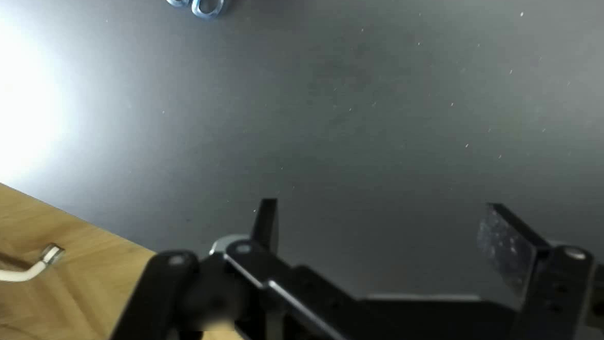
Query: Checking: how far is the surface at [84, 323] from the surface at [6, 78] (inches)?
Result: 57.4
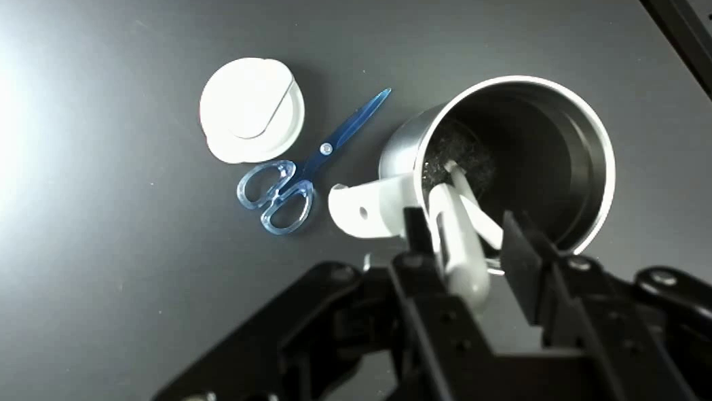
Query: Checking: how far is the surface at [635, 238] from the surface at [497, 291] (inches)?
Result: 5.3
